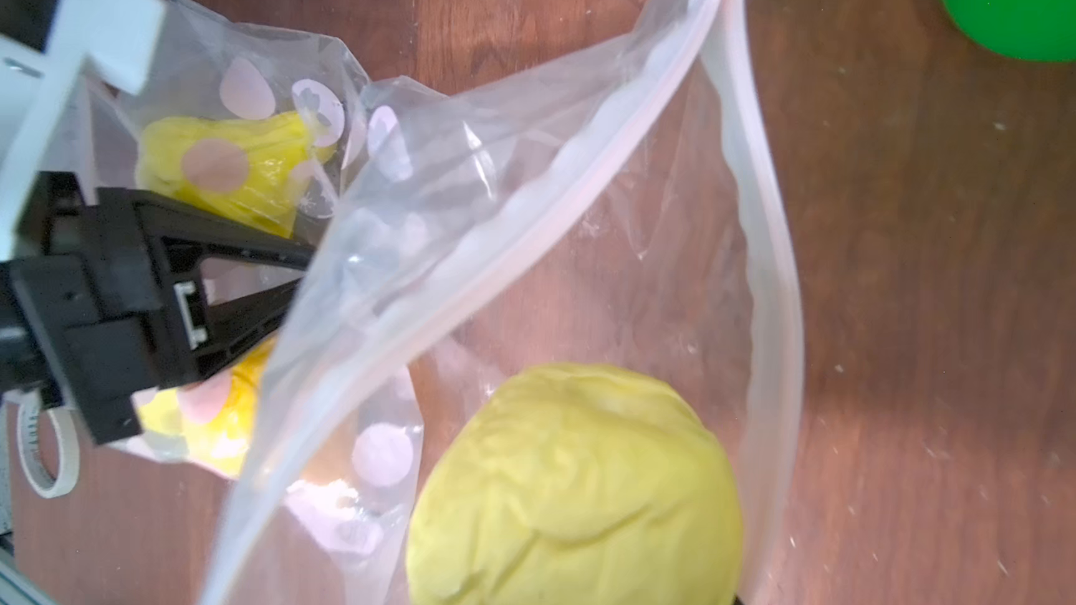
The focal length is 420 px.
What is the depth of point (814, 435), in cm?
15.2
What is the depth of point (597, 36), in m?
0.17
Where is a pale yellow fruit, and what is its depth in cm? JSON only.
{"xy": [575, 542], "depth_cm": 6.7}
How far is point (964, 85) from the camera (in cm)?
12.9
